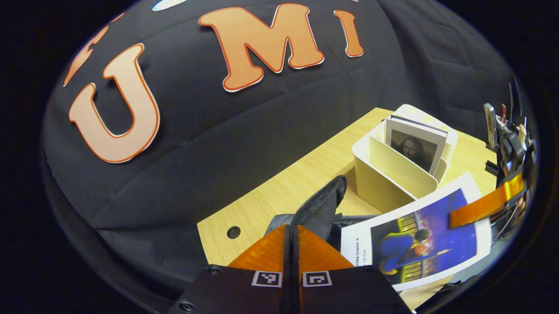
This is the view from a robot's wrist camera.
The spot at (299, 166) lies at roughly 70 centimeters from the camera.
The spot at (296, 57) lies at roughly 45 centimeters from the camera.
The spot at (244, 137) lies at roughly 51 centimeters from the camera.
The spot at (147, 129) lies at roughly 32 centimeters from the camera.
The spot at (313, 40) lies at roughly 44 centimeters from the camera.
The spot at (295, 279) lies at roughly 6 centimeters from the camera.
